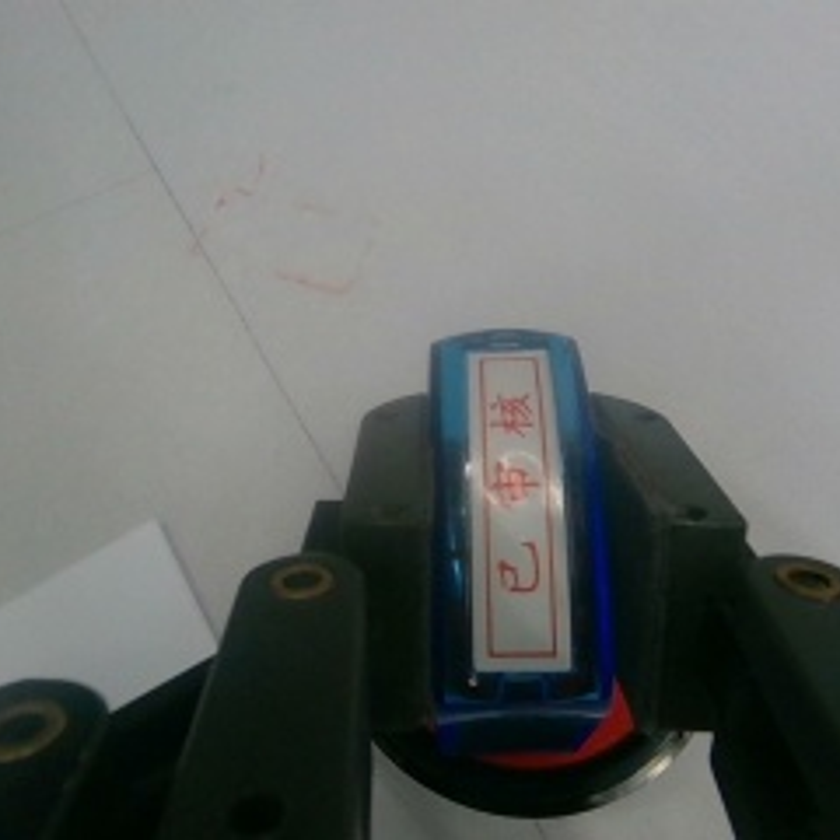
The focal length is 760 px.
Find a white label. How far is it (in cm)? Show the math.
Pixel: (516, 470)
Opposite edges: (515, 351), (523, 670)
Apparent size = √((523 − 515)² + (670 − 351)²) = 319 px
Physical size ≈ 3.9 cm
Depth = focal length × physical size / apparent size = 760 × 3.9 / 319 = 9.3 cm
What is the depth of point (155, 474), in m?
0.16
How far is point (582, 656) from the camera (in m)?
0.08
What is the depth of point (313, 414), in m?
0.17
